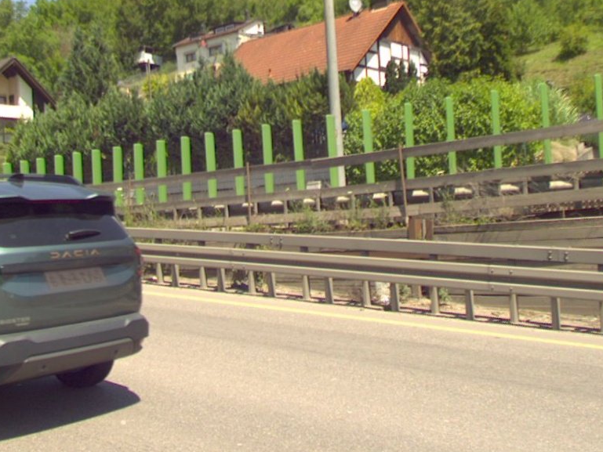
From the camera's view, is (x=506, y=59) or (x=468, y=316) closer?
(x=468, y=316)

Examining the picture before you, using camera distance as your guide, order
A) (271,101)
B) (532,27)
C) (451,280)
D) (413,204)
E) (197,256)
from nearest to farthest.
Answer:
(197,256) < (451,280) < (413,204) < (271,101) < (532,27)

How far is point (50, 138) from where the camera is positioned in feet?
93.5

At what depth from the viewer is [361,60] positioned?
35.9 meters

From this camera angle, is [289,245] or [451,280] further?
[451,280]

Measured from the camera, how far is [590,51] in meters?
47.6

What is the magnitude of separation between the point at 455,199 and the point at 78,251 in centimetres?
818

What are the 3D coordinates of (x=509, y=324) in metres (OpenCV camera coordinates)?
(2.40, 1.11, 9.61)

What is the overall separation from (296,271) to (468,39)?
29.4 m

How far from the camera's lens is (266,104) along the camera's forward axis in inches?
895

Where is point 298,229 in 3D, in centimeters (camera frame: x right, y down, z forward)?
(-3, 2, 457)

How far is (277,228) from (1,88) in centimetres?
6849

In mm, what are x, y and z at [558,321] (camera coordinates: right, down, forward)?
(2996, 1082, 9747)

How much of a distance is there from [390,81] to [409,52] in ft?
18.6

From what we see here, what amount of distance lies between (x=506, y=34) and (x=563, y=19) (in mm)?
27468

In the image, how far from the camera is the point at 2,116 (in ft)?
207

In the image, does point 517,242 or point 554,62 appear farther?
point 554,62

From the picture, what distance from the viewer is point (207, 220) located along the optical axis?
3.96 metres

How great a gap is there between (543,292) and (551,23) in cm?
5001

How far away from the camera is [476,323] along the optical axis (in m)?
9.66

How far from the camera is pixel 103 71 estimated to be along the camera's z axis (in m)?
35.3

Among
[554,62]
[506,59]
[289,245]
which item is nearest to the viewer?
[289,245]

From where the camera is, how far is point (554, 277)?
9095 mm
